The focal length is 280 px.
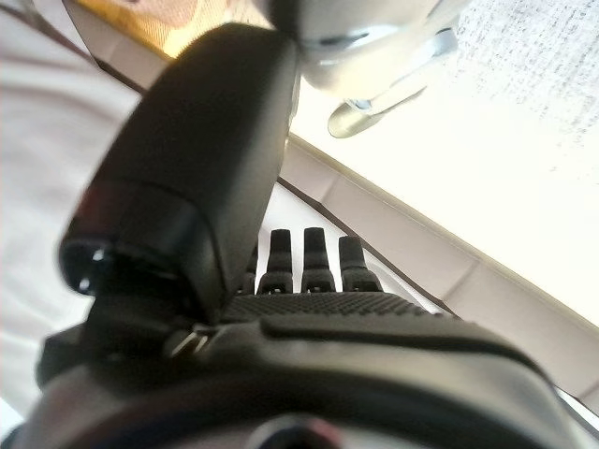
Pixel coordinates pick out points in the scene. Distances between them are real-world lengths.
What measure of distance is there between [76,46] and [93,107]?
179 millimetres

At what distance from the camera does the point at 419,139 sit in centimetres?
55.0

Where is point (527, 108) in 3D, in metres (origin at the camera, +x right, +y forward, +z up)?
(0.427, 0.480, 0.195)

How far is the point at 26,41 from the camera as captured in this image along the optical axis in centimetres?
48.8

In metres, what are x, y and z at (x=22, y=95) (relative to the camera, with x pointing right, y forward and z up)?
(-0.404, 0.448, 0.202)

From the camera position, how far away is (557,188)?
0.496m

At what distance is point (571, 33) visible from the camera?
43.2 cm

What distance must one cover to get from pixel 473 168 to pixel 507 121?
9.3cm

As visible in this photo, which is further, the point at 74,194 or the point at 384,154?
the point at 384,154

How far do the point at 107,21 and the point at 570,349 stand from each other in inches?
42.43

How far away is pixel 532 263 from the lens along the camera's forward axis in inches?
21.40

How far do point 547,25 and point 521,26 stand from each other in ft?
0.121

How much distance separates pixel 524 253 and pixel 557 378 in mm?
217

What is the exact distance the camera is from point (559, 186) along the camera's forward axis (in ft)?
1.622

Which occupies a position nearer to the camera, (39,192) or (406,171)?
(39,192)

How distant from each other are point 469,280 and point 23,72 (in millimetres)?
804

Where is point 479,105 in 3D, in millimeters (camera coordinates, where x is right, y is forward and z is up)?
(359, 502, 208)

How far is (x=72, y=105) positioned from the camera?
1.507 ft

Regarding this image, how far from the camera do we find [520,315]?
0.473m

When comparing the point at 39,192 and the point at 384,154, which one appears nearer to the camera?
the point at 39,192

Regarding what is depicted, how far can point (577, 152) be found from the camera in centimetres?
47.2
